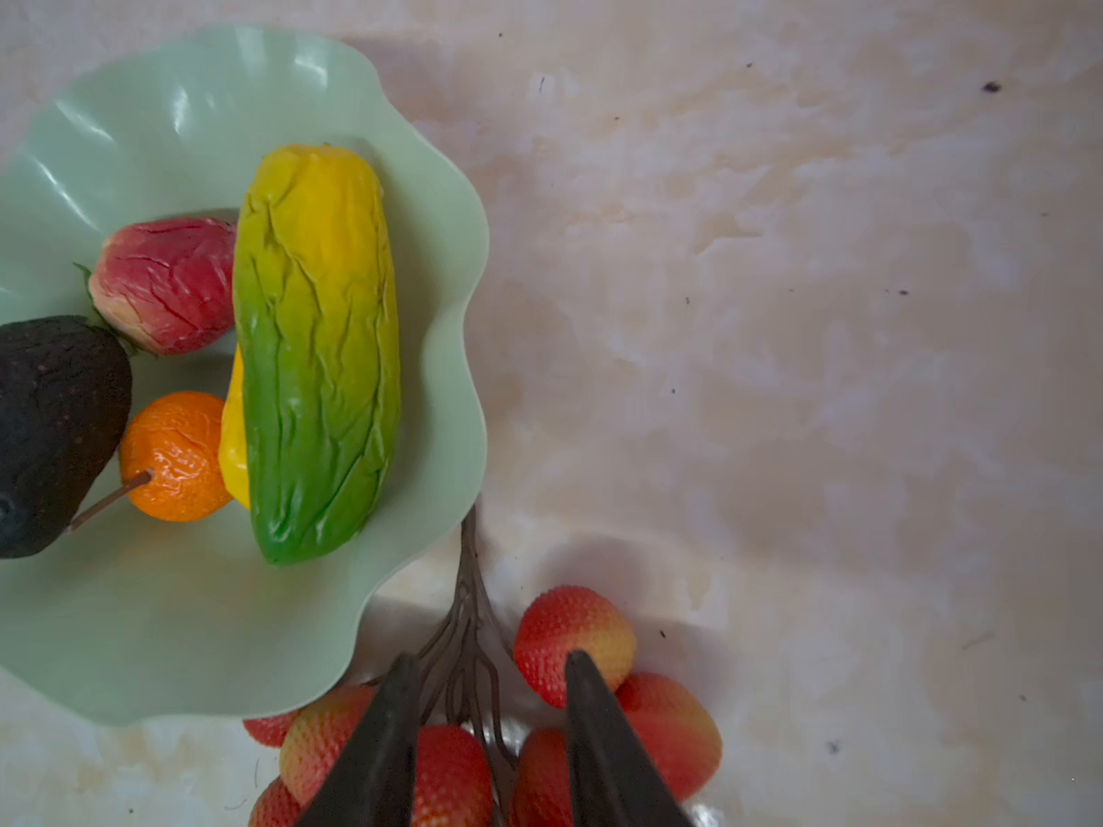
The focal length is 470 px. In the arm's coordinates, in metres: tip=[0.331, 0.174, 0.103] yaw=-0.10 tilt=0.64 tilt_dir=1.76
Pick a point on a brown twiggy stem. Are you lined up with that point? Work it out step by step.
Brown twiggy stem: at (467, 573)
Where the gripper would land if it went straight down: (532, 582)
Gap right in the picture: about -0.026 m
Gap up in the picture: about 0.002 m
Picture right, in the arm's axes = (cos(yaw), sin(yaw)) = (cos(-0.10), sin(-0.10)) = (0.995, -0.100)
Picture up, in the arm's axes = (-sin(yaw), cos(yaw)) = (0.100, 0.995)
Move = gap right * picture right + gap up * picture up = -0.026 * (0.995, -0.100) + 0.002 * (0.100, 0.995) = (-0.026, 0.005) m
Target = tip + move = (0.331, 0.174) + (-0.026, 0.005) = (0.305, 0.179) m
Length of the move = sqrt((-0.026)^2 + 0.005^2) = 0.026 m
Lined up (within 0.02 m)? 0.026 >= 0.02, so no
